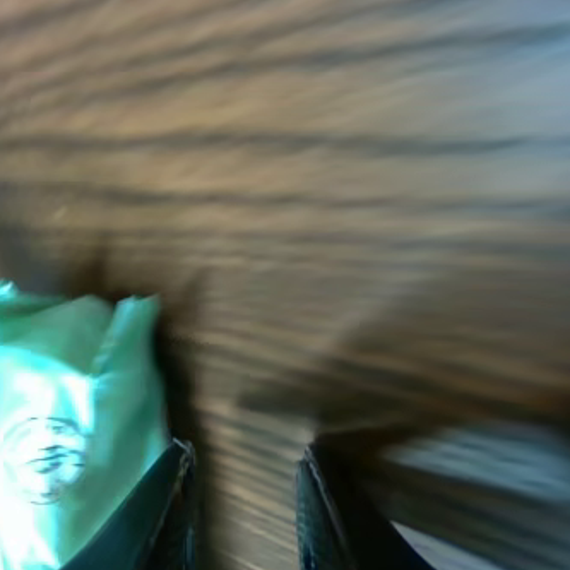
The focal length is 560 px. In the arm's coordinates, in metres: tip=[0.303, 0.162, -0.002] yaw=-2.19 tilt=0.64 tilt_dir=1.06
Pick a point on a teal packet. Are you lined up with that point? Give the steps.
Teal packet: at (28, 374)
Spot straight below the gripper: (274, 439)
Gap right in the picture ≈ -0.030 m
Gap up in the picture ≈ 0.018 m
Picture right, in the arm's axes = (cos(yaw), sin(yaw)) = (cos(-2.19), sin(-2.19)) = (-0.580, -0.814)
Picture up, in the arm's axes = (-sin(yaw), cos(yaw)) = (0.814, -0.580)
Move = gap right · picture right + gap up · picture up = -0.030 · (-0.580, -0.814) + 0.018 · (0.814, -0.580) = (0.032, 0.014) m
Goal = tip + move = (0.303, 0.162) + (0.032, 0.014) = (0.335, 0.176) m
Length of the move = √(0.032² + 0.014²) = 0.035 m
Lined up (within 0.02 m)? 0.035 ≥ 0.02, so no
